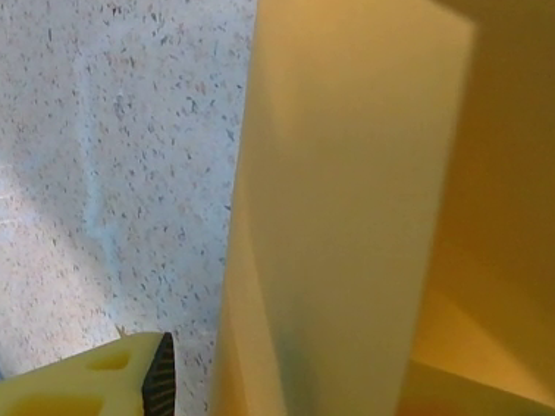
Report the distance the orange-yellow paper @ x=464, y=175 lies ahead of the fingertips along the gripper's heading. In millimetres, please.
9 millimetres

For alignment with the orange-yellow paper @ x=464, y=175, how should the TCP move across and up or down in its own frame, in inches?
1.4 inches right / 1.2 inches up

